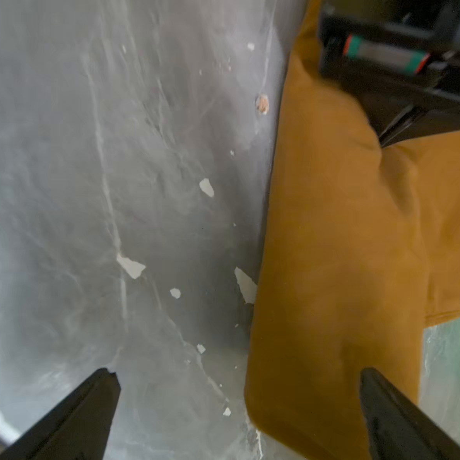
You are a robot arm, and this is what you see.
The arm brings its fingertips to the cloth @ [390, 234] by translating the gripper 8.8 cm to the right, 2.2 cm up and 6.8 cm forward.
